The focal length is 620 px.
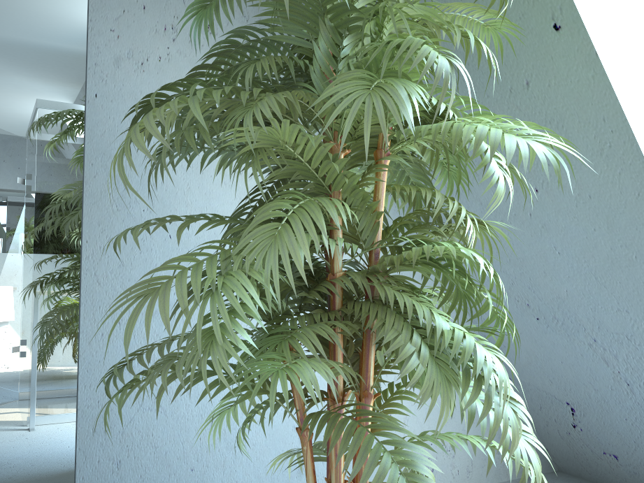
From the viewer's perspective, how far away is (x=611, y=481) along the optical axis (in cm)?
275

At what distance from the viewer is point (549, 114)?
1849 millimetres

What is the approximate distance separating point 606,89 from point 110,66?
1.56 m

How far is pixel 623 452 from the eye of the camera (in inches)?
101

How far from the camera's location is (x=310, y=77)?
136 centimetres

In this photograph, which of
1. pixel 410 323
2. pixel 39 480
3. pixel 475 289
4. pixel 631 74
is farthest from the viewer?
pixel 39 480

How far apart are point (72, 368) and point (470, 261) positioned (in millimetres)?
1433

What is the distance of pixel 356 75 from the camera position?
36.9 inches

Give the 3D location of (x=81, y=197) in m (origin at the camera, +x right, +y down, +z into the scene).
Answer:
(-0.80, -0.15, 2.07)

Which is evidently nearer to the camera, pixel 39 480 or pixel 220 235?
pixel 39 480

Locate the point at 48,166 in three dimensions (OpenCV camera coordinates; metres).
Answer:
(-0.89, -0.24, 2.03)

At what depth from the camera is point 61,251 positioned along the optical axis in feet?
6.66

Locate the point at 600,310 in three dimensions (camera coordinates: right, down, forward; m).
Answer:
(0.98, 0.24, 2.17)

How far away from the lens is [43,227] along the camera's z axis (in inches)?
79.1

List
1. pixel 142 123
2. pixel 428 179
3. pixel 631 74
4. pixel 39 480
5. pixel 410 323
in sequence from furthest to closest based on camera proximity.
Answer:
1. pixel 39 480
2. pixel 631 74
3. pixel 428 179
4. pixel 410 323
5. pixel 142 123

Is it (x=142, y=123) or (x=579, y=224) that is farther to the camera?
(x=579, y=224)

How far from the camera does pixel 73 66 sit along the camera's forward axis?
208 centimetres

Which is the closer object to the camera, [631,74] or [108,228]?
[631,74]

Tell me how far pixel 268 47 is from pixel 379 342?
69 centimetres

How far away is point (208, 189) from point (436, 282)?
1167 millimetres

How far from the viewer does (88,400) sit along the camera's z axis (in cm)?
202

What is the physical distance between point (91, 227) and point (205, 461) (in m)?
0.91

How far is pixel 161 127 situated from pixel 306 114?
0.31 m
